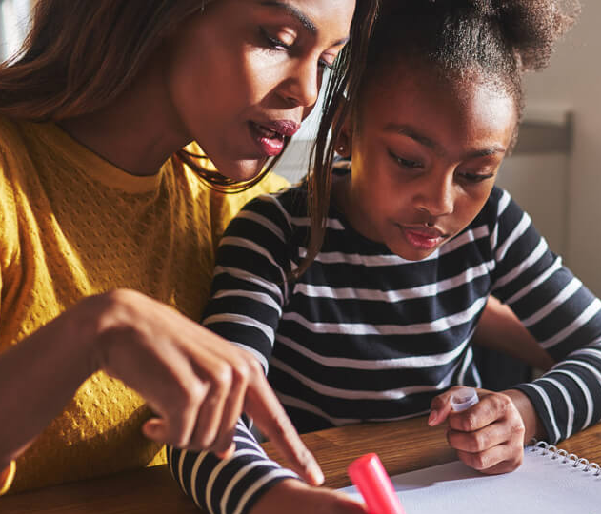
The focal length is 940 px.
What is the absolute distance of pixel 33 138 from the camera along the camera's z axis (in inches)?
33.6

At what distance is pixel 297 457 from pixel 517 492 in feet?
0.82

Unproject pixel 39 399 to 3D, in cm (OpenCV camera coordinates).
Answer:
(-16, 9, 57)

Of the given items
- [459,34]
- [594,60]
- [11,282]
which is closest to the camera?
[11,282]

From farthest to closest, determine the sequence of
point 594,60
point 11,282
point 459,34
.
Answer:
point 594,60 → point 459,34 → point 11,282

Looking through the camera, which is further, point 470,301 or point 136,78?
point 470,301

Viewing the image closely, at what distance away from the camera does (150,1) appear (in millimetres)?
789

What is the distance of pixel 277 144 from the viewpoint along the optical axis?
839mm

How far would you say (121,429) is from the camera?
85 cm

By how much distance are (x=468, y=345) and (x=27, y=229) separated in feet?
1.82

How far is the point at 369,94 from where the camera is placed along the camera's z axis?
3.13ft

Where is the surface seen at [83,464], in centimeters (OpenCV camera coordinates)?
(-19, 18, 84)

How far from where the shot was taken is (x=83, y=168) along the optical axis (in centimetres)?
87

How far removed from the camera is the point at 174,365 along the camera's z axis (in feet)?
1.79

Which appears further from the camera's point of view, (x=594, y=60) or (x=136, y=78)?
(x=594, y=60)

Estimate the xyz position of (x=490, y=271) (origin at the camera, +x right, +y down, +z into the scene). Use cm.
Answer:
(21, 2, 107)

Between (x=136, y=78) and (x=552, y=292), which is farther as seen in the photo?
(x=552, y=292)

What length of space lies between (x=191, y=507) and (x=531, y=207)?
1226mm

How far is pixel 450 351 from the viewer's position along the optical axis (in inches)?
41.1

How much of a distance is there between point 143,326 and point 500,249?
60 centimetres

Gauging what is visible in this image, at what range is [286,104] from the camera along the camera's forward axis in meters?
0.81

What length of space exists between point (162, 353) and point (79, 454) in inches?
12.9

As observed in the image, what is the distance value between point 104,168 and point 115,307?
35 cm
